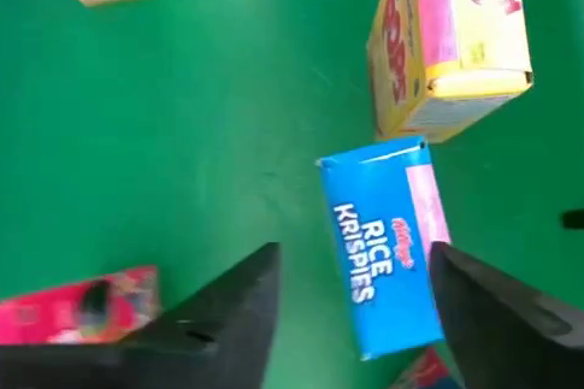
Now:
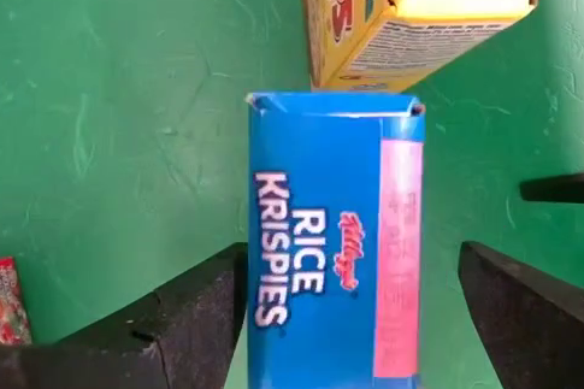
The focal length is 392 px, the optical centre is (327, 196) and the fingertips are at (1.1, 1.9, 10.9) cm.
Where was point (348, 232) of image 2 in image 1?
[399, 231]
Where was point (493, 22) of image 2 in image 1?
[503, 95]
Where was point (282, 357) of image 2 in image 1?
[376, 322]
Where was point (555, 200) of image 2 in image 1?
out of view
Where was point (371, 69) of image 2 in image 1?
[422, 125]
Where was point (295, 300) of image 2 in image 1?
[376, 281]
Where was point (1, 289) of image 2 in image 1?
[150, 286]
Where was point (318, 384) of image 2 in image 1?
[403, 338]
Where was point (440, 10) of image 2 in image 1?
[464, 90]
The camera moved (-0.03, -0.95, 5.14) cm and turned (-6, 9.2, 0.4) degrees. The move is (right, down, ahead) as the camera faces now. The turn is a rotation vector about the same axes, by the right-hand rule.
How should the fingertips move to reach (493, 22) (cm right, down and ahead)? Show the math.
Same point in image 1: (503, 95)
Lens distortion: small
Corrected for the turn = (503, 95) rotated by (6, -9.2, -0.4) degrees = (435, 56)
Parallax in x = 435 - 493 = -58 px
Pixels from centre = 435 - 327 = 108 px
Depth = (focal length * move right - pixels from centre * move ahead) / parallax = (392 * (-0.03) - 108 * 5.14) / (-58) = (-11.76 - 555.12) / (-58) = -566.88 / (-58) = 9.8 cm
Right of the camera = (x - centre x) * depth / focal length = (493 - 327) * 9.8 / 392 = 4.2 cm
Down from the camera = (y - centre y) * depth / focal length = (22 - 196) * 9.8 / 392 = -4.4 cm
From the fingertips = (right, down, depth) - fingertips = (4.2, -4.4, 9.8) - (1.1, 1.9, 10.9) = (3.1, -6.3, -1.1) cm
Between the fingers? no
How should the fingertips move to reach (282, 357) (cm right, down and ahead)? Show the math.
Same point in image 1: (376, 322)
Lens distortion: small
Corrected for the turn = (376, 322) rotated by (6, -9.2, -0.4) degrees = (313, 277)
Parallax in y = 277 - 357 = -80 px
Pixels from centre = 277 - 196 = 81 px
Depth = (focal length * move down - pixels from centre * move ahead) / parallax = (392 * (-0.95) - 81 * 5.14) / (-80) = (-372.4 - 416.34) / (-80) = -788.74 / (-80) = 9.9 cm
Right of the camera = (x - centre x) * depth / focal length = (282 - 327) * 9.9 / 392 = -1.1 cm
Down from the camera = (y - centre y) * depth / focal length = (357 - 196) * 9.9 / 392 = 4.1 cm
From the fingertips = (right, down, depth) - fingertips = (-1.1, 4.1, 9.9) - (1.1, 1.9, 10.9) = (-2.2, 2.2, -1.0) cm
Between the fingers? maybe
